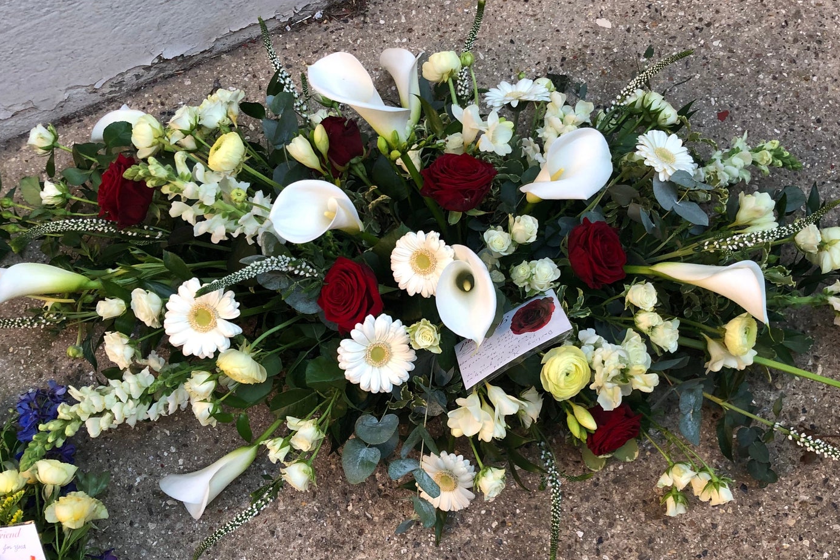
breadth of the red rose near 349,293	0.057 m.
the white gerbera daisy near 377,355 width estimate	0.062 m.
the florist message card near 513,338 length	0.101 m.
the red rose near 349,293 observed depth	0.806 m.
